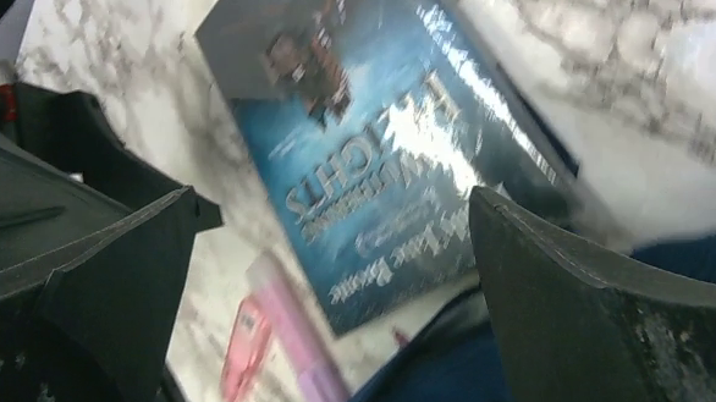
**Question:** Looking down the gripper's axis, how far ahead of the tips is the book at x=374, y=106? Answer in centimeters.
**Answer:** Approx. 8.3 centimeters

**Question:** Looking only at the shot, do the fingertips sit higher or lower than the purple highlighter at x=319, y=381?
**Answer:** Higher

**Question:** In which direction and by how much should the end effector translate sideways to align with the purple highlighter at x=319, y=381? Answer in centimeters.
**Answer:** Left: 1.2 centimeters

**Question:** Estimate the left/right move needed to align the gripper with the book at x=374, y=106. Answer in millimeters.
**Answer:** Right: 19 millimeters

